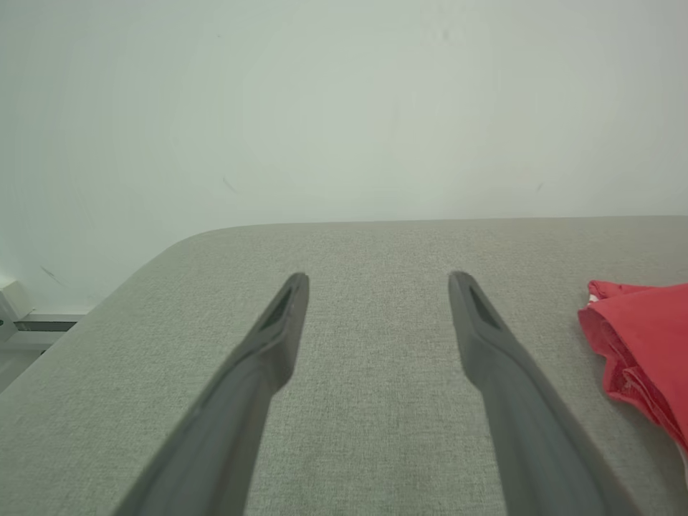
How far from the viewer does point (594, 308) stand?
239mm

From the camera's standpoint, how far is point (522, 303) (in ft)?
0.97

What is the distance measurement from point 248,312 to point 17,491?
18.9 centimetres

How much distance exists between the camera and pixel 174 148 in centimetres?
68.6

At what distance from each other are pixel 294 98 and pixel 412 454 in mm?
593

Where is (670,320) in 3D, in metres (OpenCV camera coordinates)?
(0.229, 0.044, 0.217)

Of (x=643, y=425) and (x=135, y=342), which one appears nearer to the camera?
(x=643, y=425)

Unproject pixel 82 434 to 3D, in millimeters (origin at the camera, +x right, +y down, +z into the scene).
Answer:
(-178, 120, 239)

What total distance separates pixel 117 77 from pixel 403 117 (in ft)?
1.66

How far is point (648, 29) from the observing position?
19.86 inches

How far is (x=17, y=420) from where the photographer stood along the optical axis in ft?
0.84

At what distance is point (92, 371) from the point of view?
0.965 feet

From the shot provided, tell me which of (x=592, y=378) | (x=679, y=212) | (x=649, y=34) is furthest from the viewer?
(x=679, y=212)

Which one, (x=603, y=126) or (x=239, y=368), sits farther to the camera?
(x=603, y=126)

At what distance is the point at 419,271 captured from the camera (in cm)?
36.2

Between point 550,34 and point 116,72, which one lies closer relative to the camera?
point 550,34

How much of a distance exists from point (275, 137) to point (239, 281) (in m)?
0.36

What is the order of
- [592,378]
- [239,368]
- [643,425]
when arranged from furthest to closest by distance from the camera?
[592,378], [643,425], [239,368]

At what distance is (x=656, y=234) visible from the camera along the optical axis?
397 mm

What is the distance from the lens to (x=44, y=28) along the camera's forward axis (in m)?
0.62

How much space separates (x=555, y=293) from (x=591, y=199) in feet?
1.50

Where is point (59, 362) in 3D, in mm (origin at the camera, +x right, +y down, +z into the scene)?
(-247, 91, 311)

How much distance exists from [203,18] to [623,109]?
0.72m
